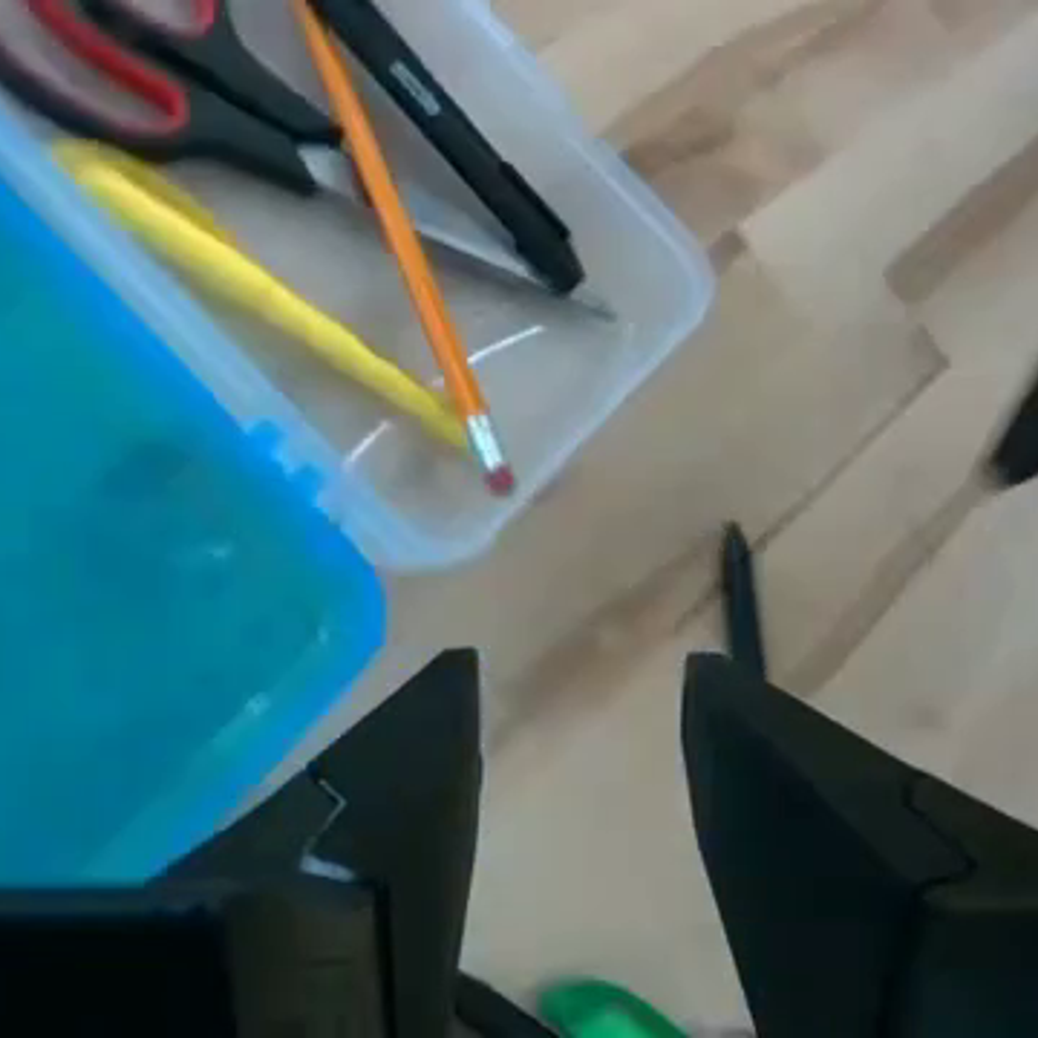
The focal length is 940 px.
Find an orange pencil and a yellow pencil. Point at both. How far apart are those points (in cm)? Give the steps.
Orange pencil: at (347, 102), depth ≈ 27.8 cm
Yellow pencil: at (134, 191), depth ≈ 23.9 cm
Gap across the image ≈ 6.3 cm
Depth gap = 27.8 - 23.9 = 3.9 cm
Distance = √(gap across the image² + depth gap²) = √(6.3² + 3.9²) = 7.4 cm
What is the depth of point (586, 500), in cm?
30.4
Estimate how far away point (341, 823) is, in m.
0.07
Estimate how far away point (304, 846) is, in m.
0.06
